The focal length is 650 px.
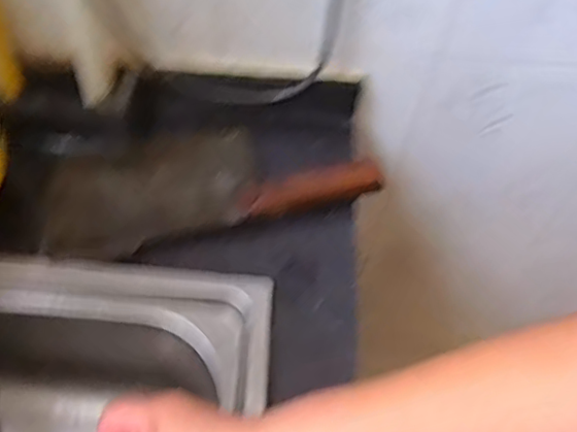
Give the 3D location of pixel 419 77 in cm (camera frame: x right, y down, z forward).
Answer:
(12.2, -12.9, 62.7)

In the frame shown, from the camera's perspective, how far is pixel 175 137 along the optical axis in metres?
0.605

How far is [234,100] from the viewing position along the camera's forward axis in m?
0.616

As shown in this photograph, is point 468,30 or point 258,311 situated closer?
point 258,311

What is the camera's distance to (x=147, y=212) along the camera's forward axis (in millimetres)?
567

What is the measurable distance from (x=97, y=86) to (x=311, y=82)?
200 mm

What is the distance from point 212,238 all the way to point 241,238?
0.025 m

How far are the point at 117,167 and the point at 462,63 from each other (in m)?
0.329

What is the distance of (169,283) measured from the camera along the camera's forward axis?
537 millimetres

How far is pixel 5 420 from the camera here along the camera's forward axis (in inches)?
24.98

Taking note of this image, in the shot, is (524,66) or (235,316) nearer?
(235,316)

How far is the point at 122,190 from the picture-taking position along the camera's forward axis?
58.1cm

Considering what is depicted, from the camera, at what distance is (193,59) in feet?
1.966

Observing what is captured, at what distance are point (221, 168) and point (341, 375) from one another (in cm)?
21.0

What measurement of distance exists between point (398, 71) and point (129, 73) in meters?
0.250

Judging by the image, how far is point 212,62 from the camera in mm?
605

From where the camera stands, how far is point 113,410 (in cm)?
38.2

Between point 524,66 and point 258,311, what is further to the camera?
point 524,66

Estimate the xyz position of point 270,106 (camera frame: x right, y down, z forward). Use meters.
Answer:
(-0.018, -0.104, 0.624)

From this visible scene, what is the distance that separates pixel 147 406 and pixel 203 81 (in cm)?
33.2

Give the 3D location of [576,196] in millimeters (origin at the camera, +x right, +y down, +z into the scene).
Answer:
(326, -22, 780)
